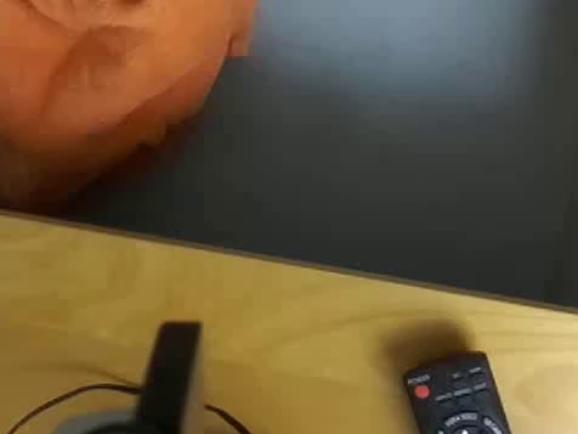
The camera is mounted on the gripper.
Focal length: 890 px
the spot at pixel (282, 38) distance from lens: 77.1 cm.
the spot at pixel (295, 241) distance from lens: 78.6 cm.
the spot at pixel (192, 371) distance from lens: 14.0 cm.
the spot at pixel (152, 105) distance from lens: 70.9 cm.
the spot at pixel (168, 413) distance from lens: 12.5 cm.
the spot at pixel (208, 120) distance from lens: 78.6 cm.
